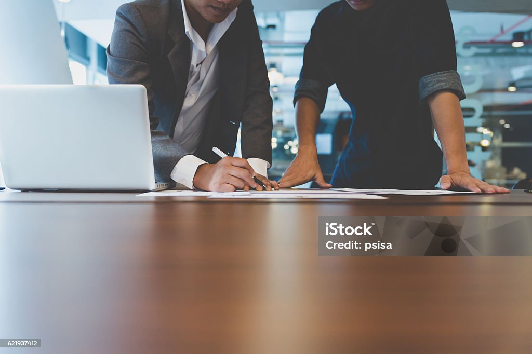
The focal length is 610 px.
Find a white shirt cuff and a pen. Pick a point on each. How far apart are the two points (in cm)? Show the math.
White shirt cuff: at (186, 171), depth ~ 126.8 cm
Pen: at (225, 155), depth ~ 126.5 cm
Gap across the image ~ 8.7 cm
Depth gap = 126.8 - 126.5 = 0.3 cm
Distance = sqrt(gap across the image**2 + depth gap**2) = sqrt(8.7**2 + 0.3**2) = 8.7 cm
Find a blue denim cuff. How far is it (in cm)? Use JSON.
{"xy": [441, 84], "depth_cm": 149.6}
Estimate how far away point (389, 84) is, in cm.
174.9
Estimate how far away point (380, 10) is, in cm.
170.7
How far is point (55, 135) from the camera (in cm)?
106.6
